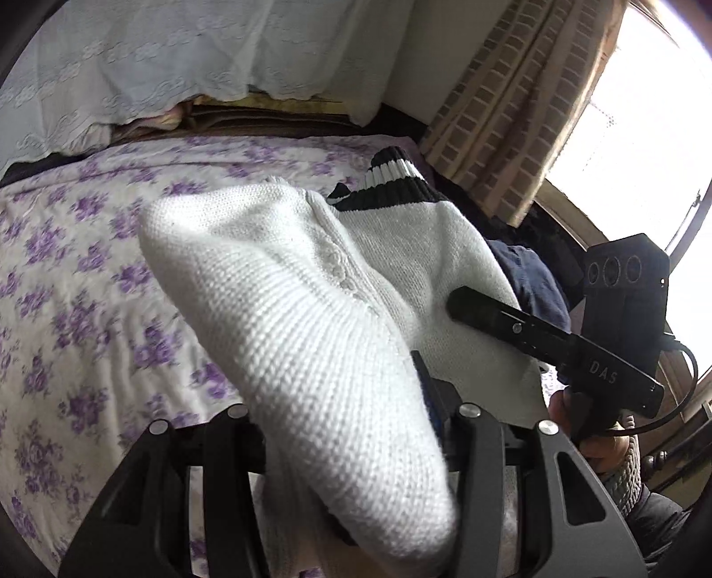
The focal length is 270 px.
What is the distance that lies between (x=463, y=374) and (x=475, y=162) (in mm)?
589

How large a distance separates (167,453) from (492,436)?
0.089 metres

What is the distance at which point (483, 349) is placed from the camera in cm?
13.0

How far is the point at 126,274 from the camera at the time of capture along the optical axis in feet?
0.759

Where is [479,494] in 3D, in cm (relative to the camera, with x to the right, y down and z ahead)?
(2.8, 4.5, 4.3)

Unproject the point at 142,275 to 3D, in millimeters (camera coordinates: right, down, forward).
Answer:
(-236, -19, 241)

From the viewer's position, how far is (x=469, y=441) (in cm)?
6.3

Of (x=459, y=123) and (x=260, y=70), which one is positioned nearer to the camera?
(x=260, y=70)

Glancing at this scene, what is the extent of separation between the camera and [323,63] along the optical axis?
1.591 feet

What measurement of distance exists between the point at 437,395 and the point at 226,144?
1.721ft

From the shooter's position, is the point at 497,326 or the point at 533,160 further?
the point at 533,160

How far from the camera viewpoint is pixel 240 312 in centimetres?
6.2

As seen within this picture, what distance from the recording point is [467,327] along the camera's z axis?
13.3 cm

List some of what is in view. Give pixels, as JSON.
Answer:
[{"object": "lifted white knit sweater", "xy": [321, 320]}]

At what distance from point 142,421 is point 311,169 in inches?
18.13

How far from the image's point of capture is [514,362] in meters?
0.126

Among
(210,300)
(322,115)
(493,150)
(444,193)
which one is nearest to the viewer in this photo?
(210,300)

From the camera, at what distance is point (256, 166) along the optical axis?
0.410 metres
